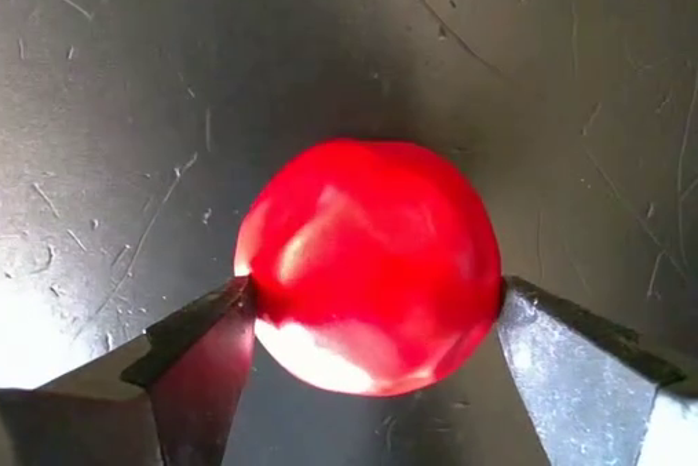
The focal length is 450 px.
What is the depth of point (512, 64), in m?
0.13
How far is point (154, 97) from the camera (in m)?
0.14
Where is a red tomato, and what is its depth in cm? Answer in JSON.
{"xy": [369, 254], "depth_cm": 9.3}
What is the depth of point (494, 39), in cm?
12.5
